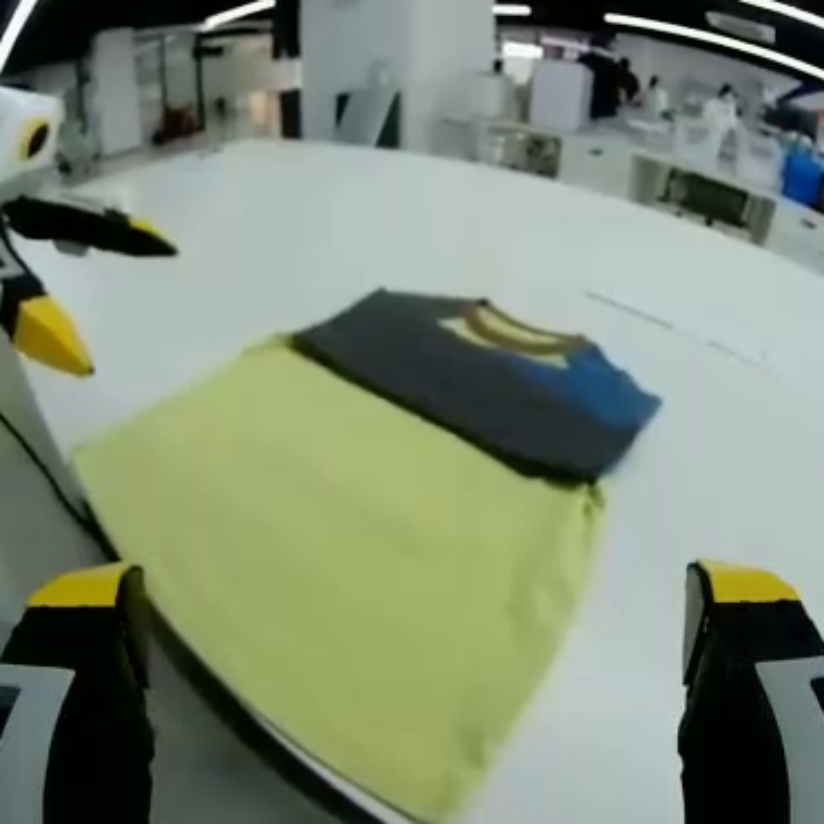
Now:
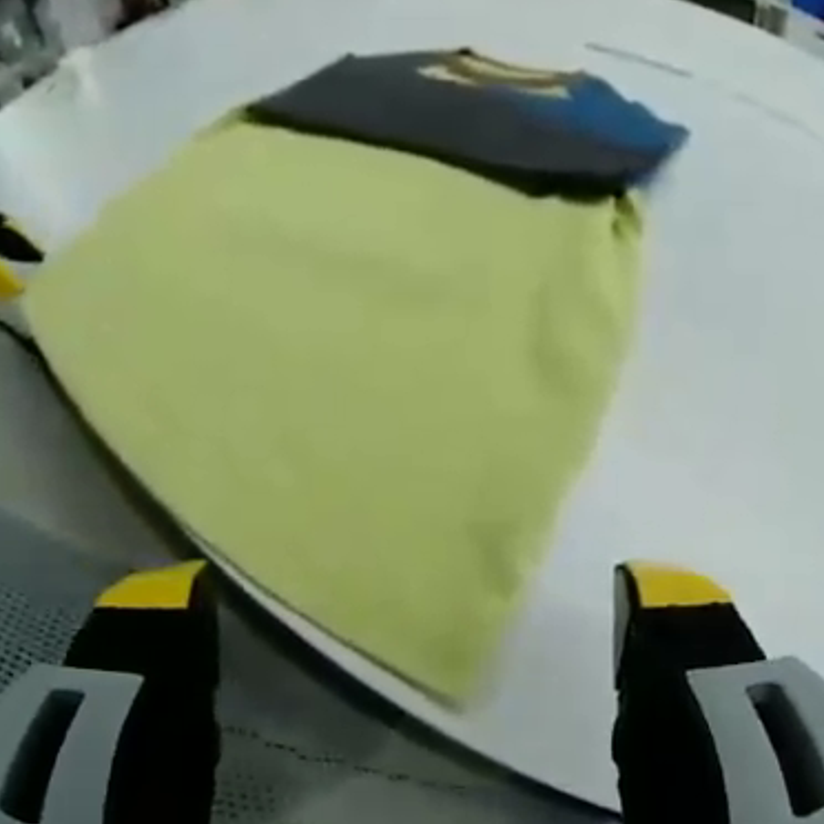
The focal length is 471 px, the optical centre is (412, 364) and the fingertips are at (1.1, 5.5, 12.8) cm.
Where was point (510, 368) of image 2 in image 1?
[491, 623]
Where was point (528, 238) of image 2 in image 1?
[514, 515]
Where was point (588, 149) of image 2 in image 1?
[573, 431]
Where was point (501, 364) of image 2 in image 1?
[485, 619]
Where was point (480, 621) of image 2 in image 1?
[457, 778]
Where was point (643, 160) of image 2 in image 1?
[616, 446]
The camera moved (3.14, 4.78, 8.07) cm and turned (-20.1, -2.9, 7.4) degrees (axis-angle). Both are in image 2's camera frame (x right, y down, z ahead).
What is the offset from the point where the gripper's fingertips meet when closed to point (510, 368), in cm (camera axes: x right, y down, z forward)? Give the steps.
Match in image 1: (491, 623)
Lens distortion: too large to triangulate
Depth ≈ 18.4 cm
Right of the camera = (x - centre x) * depth / focal length = (510 - 412) * 18.4 / 471 = 3.8 cm
Down from the camera = (y - centre y) * depth / focal length = (368 - 364) * 18.4 / 471 = 0.2 cm
From the fingertips = (right, down, depth) - fingertips = (3.8, 0.2, 18.4) - (1.1, 5.5, 12.8) = (2.7, -5.3, 5.6) cm
Is that point where the fingertips would close? no
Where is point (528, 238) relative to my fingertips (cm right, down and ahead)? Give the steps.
Match in image 1: (514, 515)
Lens distortion: too large to triangulate
Depth ≈ 22.6 cm
Right of the camera ≈ 5.8 cm
Down from the camera ≈ -6.4 cm
From the fingertips = (right, down, depth) - fingertips = (5.8, -6.4, 22.6) - (1.1, 5.5, 12.8) = (4.7, -11.9, 9.8) cm
Is that point where the fingertips would close? no
